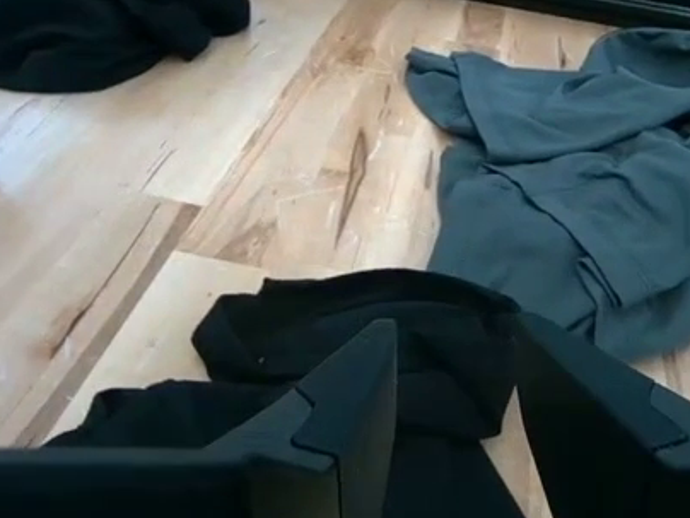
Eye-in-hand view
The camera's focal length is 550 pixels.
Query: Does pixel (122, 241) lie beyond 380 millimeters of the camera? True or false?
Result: False.
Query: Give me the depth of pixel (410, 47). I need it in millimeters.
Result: About 417 millimeters.
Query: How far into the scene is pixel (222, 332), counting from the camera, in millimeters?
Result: I'd estimate 214 millimeters.
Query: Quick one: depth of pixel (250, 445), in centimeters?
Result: Somewhere near 6.1 centimeters.
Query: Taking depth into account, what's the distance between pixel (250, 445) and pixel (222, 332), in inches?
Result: The distance is about 6.2 inches.
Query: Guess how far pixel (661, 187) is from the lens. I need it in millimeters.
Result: The camera is 247 millimeters from pixel (661, 187).
